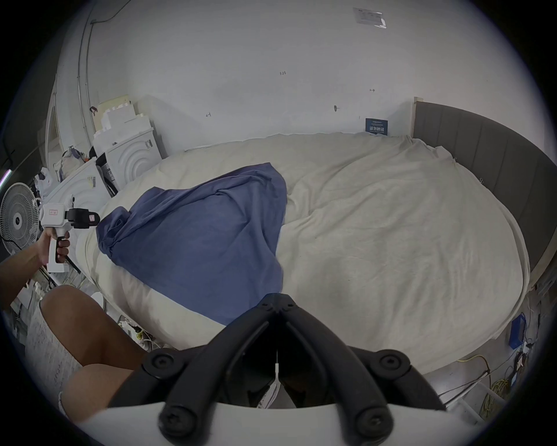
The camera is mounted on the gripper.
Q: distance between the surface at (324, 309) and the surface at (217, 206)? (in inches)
12.6 in
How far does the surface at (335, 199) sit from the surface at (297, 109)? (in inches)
38.1 in
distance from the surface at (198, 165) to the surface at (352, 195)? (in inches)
26.7 in
